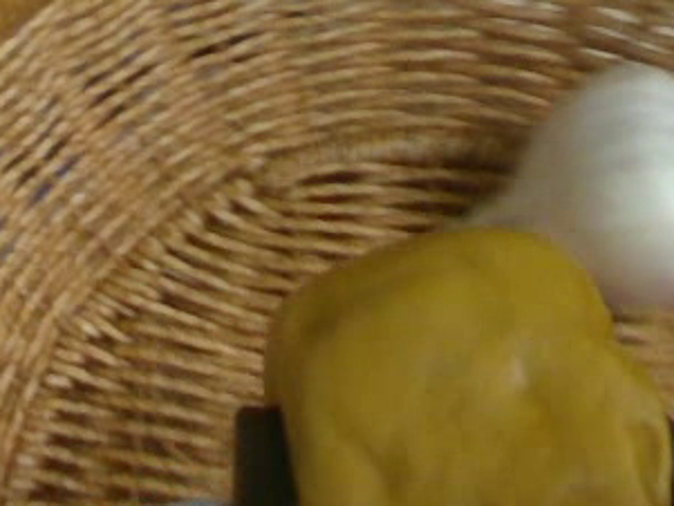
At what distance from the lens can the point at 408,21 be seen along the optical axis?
296mm

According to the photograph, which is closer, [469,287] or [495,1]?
[469,287]

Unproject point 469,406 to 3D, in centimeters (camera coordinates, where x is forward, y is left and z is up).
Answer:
(16.3, -1.6, -1.8)

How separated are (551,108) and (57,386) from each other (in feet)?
0.388

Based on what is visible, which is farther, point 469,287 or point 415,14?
point 415,14

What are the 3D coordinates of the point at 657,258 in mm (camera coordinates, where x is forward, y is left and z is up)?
(260, -60, -1)

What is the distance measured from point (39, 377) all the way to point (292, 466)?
13.4 cm

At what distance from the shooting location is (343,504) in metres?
0.156

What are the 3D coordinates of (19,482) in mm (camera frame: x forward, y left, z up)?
(278, 66, -48)

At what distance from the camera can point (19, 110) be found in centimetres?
27.2

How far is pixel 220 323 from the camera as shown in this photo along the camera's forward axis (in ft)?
0.963

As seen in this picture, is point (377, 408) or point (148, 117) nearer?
point (377, 408)

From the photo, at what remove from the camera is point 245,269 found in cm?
29.7

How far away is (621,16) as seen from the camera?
28.9 centimetres

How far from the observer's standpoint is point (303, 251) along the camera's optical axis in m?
0.299

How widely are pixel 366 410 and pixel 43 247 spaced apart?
0.141 meters

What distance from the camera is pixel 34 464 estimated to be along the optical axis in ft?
0.917

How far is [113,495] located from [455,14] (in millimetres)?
126

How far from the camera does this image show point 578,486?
6.14 inches

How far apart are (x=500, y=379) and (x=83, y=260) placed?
5.77 inches
